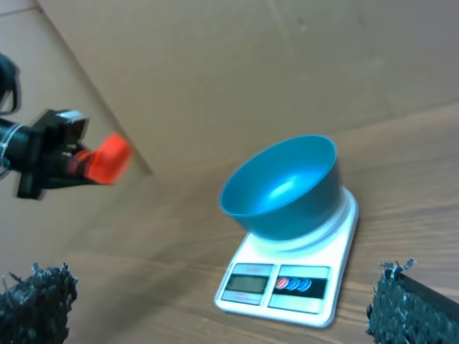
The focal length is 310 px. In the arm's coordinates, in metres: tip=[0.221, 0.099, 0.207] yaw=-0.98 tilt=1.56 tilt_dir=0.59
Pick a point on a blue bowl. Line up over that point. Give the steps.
Blue bowl: pixel (278, 172)
Where the gripper would land: below the image
Error right in the image ≈ 0.003 m
Error up in the image ≈ 0.362 m
Image right, in the arm's axes = (cos(yaw), sin(yaw)) = (cos(-0.98), sin(-0.98)) = (0.557, -0.830)
Image up, in the arm's axes = (-sin(yaw), cos(yaw)) = (0.830, 0.557)
Move = error right × image right + error up × image up = 0.003 × (0.557, -0.830) + 0.362 × (0.830, 0.557) = (0.302, 0.199) m
New position = tip + move = (0.221, 0.099) + (0.302, 0.199) = (0.523, 0.298) m
Length of the move = √(0.302² + 0.199²) = 0.362 m
Lined up already (within 0.02 m)? 0.362 ≥ 0.02, so no
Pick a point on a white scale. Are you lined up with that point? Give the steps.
White scale: pixel (280, 286)
Where the gripper would land: below the image
Error right in the image ≈ -0.044 m
Error up in the image ≈ 0.195 m
Image right, in the arm's axes = (cos(yaw), sin(yaw)) = (cos(-0.98), sin(-0.98)) = (0.557, -0.830)
Image up, in the arm's axes = (-sin(yaw), cos(yaw)) = (0.830, 0.557)
Move = error right × image right + error up × image up = -0.044 × (0.557, -0.830) + 0.195 × (0.830, 0.557) = (0.137, 0.145) m
New position = tip + move = (0.221, 0.099) + (0.137, 0.145) = (0.358, 0.244) m
Length of the move = √(0.137² + 0.145²) = 0.199 m
Lined up (within 0.02 m)? 0.199 ≥ 0.02, so no
